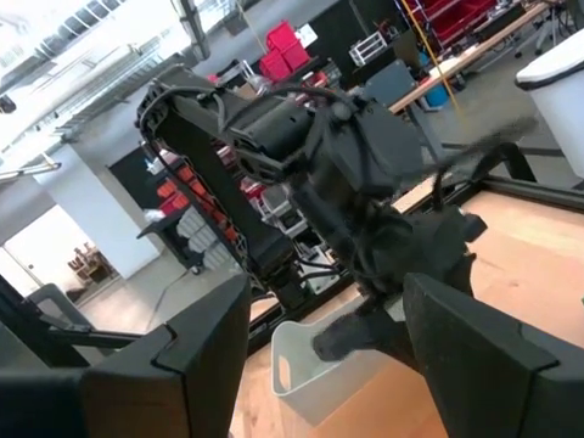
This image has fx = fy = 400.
Q1. Which one is closer to the lens, the spot at pixel [150, 262] or the spot at pixel [351, 149], in this image?
1. the spot at pixel [351, 149]
2. the spot at pixel [150, 262]
A1. 1. the spot at pixel [351, 149]

Q2. Need the closer of the spot at pixel [111, 101] and the spot at pixel [396, 307] to the camera.
1. the spot at pixel [111, 101]
2. the spot at pixel [396, 307]
A2. 2. the spot at pixel [396, 307]

Q3. Which is nearer to the camera, would you say: the spot at pixel [72, 274] or the spot at pixel [60, 335]?
1. the spot at pixel [60, 335]
2. the spot at pixel [72, 274]
A3. 1. the spot at pixel [60, 335]

Q4. Compute the depth of the spot at pixel [97, 181] in camera coordinates.
1. 2.2 meters
2. 4.7 meters
A4. 2. 4.7 meters

